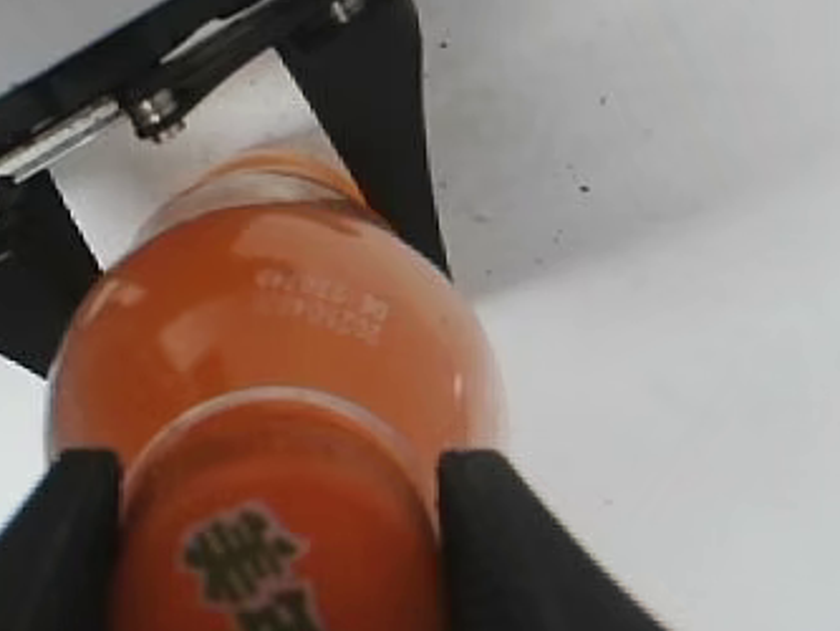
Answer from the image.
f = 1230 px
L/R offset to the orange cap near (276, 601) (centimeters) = left 0.1
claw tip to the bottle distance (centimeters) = 2.8
